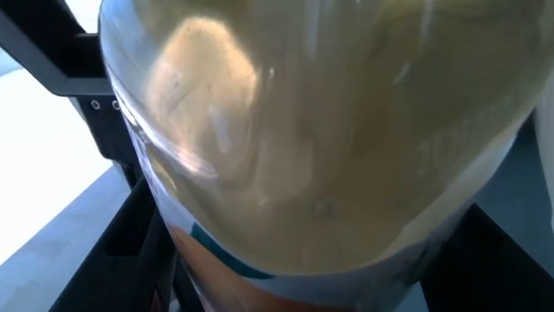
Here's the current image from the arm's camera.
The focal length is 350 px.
(1) From where this photo was taken, how far away is the point at 72,49? Use cm. Answer in a sentence.
Solution: It's 26.5 cm away.
(2) From where this photo was taken, how far away is the point at 13,49? Use cm. Answer in a sentence.
Solution: It's 24.2 cm away.
(3) From where this photo was taken, how far away is the point at 42,30? Use cm. Answer in a sentence.
Solution: It's 25.0 cm away.
(4) From where this photo was taken, how far away is the point at 60,14? Use cm. Answer in a sentence.
Solution: It's 26.4 cm away.
(5) From where this photo was taken, how far away is the point at 104,135? Use cm. Answer in a sentence.
Solution: It's 28.0 cm away.
(6) From where this photo was taken, how far away is the point at 59,29? Use cm. Answer in a sentence.
Solution: It's 26.0 cm away.
